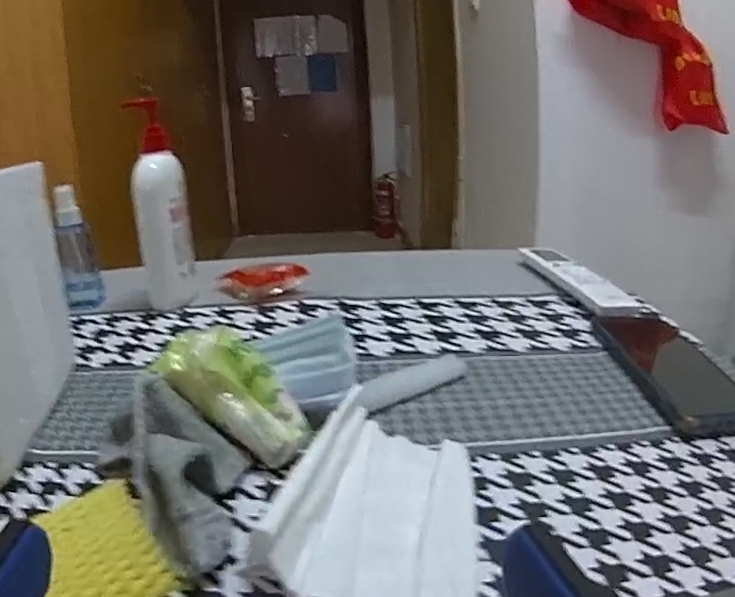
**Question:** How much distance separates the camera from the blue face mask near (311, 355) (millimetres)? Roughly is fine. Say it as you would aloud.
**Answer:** three hundred two millimetres

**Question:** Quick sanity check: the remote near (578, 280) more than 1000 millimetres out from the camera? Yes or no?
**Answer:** no

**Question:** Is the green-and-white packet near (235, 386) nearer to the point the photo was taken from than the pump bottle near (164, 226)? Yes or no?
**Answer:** yes

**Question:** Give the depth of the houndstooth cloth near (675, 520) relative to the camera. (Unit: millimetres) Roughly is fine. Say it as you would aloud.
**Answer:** two hundred twenty-one millimetres

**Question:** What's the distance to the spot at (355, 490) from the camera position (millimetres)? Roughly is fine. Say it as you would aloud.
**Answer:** two hundred forty-two millimetres

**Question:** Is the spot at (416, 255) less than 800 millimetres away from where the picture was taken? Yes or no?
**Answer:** yes

